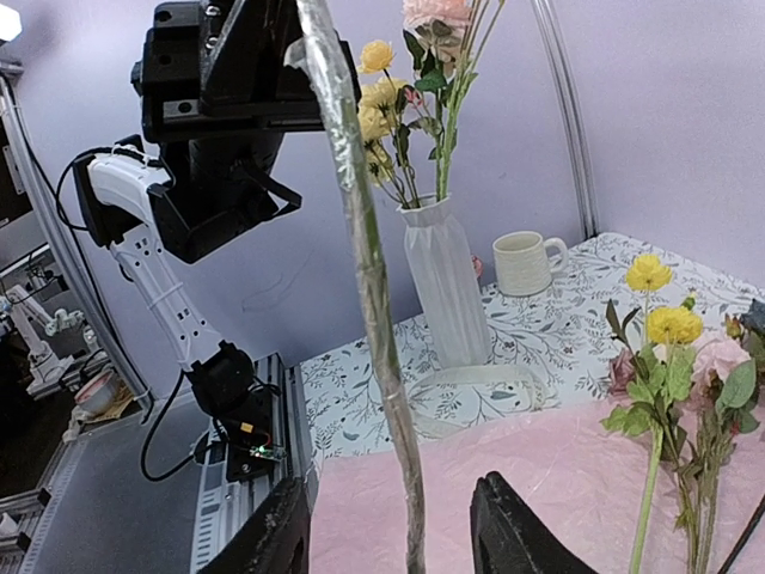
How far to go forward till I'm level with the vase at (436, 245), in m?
0.390 m

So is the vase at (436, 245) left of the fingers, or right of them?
Right

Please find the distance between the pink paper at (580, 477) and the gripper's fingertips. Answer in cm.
33.2 cm

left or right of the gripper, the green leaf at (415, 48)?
Right

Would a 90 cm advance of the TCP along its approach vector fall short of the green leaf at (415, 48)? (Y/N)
N

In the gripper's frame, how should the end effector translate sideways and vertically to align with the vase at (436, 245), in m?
Right 0.063 m, down 0.075 m

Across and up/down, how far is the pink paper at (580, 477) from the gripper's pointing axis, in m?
Right 0.189 m, down 0.223 m

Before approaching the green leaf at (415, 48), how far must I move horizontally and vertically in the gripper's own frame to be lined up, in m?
Right 0.035 m, up 0.155 m

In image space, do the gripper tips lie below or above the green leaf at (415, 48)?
Below

